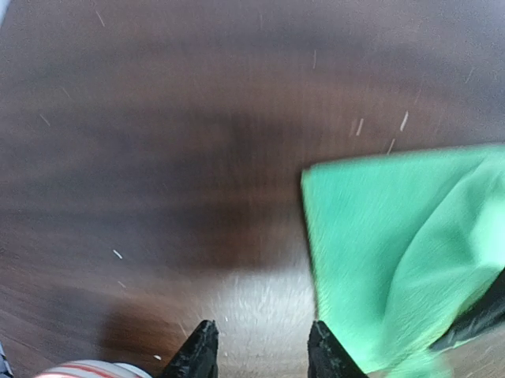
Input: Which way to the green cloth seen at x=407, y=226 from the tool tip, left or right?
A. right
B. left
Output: A
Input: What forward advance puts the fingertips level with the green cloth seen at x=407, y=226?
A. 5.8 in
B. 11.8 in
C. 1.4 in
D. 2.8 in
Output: D
